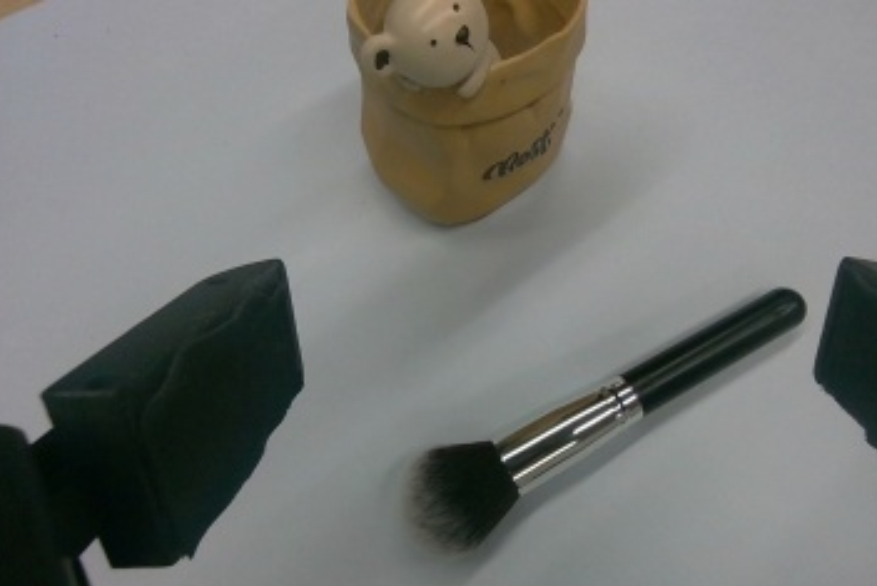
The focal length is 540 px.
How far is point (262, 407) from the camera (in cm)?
7.6
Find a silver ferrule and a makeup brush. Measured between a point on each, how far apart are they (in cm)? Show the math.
Silver ferrule: pixel (551, 442), depth ≈ 17.8 cm
Makeup brush: pixel (474, 477), depth ≈ 16.8 cm
Offset across the image ≈ 2.6 cm
Depth offset = 17.8 − 16.8 = 1.0 cm
Distance = √(offset across the image² + depth offset²) = √(2.6² + 1.0²) = 2.8 cm
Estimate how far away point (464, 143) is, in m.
0.18
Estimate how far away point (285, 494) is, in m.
0.18
